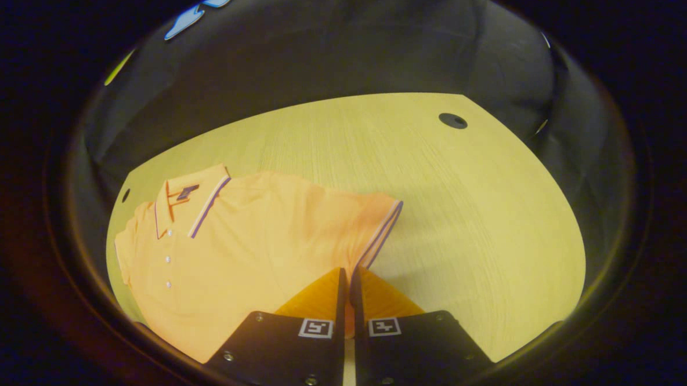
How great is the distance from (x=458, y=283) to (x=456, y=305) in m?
0.023

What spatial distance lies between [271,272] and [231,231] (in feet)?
0.240

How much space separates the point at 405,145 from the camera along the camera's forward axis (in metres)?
0.237

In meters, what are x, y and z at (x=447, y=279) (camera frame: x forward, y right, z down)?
(0.123, 0.086, 0.082)

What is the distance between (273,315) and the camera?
6.6cm

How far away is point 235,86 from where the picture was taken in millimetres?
272

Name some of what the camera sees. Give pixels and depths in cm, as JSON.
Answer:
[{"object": "sleeve", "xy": [377, 228], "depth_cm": 15.9}, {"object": "desk", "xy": [470, 211], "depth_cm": 16.1}, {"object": "orange shirt", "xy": [244, 251], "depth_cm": 16.1}]

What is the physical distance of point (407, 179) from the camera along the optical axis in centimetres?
19.7

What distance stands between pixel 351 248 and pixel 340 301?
0.063m

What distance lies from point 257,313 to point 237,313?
10.0 centimetres

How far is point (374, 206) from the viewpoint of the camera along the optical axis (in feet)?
0.575

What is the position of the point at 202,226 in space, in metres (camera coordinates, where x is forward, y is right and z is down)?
(0.182, -0.178, 0.048)

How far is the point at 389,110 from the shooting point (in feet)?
0.994

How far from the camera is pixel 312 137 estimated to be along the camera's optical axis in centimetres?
27.0

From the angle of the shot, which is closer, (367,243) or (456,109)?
(367,243)

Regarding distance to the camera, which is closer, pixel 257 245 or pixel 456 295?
pixel 456 295

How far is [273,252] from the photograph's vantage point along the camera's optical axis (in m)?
0.157

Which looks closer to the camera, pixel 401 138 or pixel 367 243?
pixel 367 243
